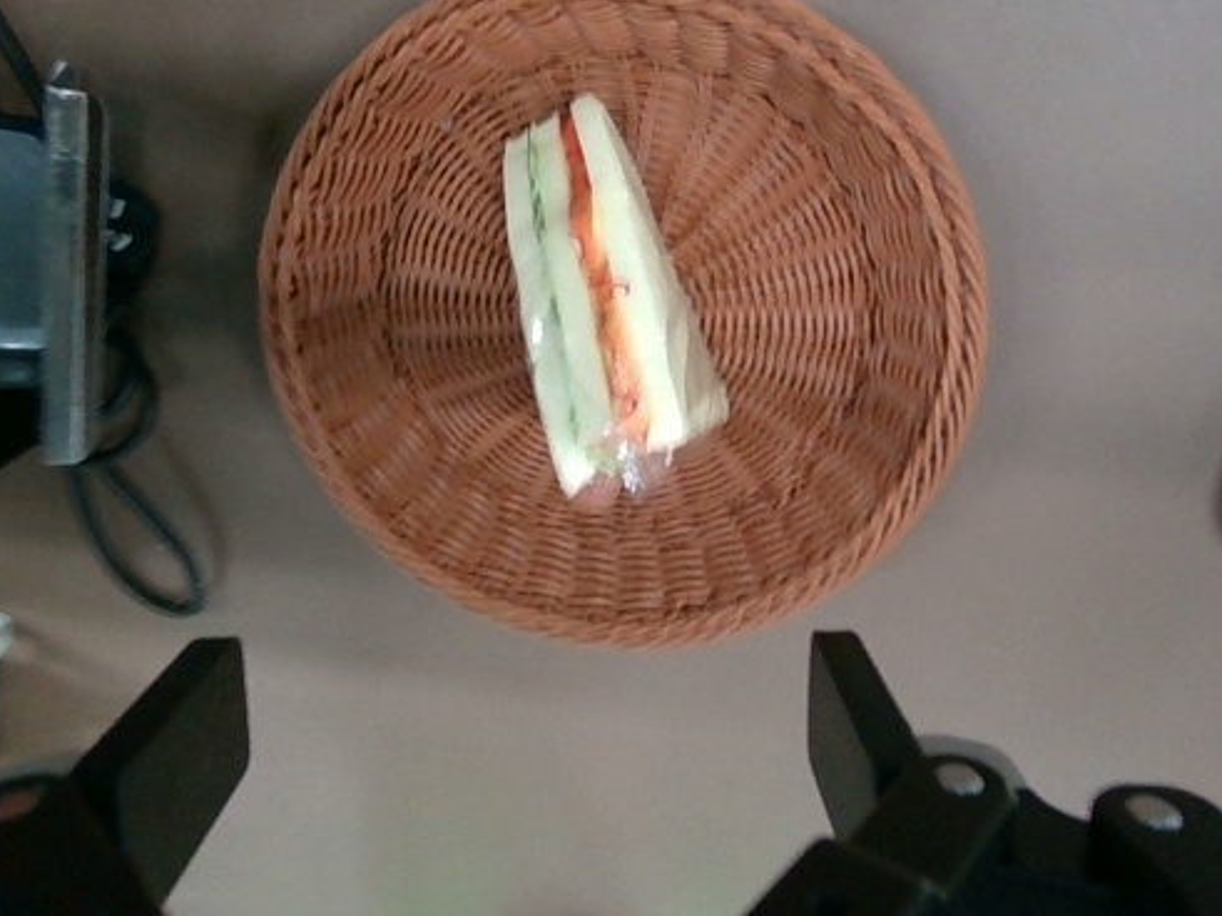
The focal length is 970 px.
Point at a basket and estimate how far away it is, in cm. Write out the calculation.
Position in the image: (847, 220)
Endpoints: (260, 301), (986, 301)
Span in the image = 986 - 260 = 726 px
Real span ~ 29.0 cm
Distance from the camera = focal length * real span / span in the image = 970 * 29.0 / 726 = 38.7 cm
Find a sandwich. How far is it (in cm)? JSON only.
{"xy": [606, 299], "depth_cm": 34.2}
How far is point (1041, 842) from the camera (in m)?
0.102
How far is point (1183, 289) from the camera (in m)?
0.423
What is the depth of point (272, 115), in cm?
42.2
